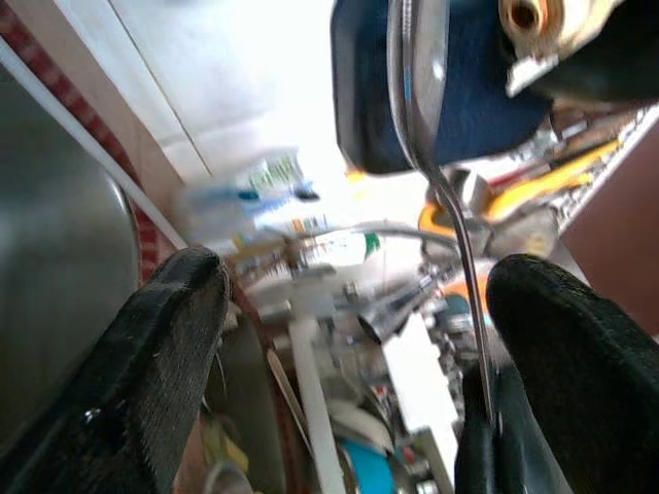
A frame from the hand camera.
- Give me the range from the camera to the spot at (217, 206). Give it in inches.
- Roughly 16.7 inches from the viewpoint.
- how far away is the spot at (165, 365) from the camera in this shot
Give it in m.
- 0.066 meters.
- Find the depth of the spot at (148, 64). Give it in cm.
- Its depth is about 37.7 centimeters.
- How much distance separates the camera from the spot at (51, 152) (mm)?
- 318 millimeters from the camera.
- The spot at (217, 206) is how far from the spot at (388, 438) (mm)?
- About 566 millimeters, straight-line.
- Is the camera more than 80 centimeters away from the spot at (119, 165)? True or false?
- false
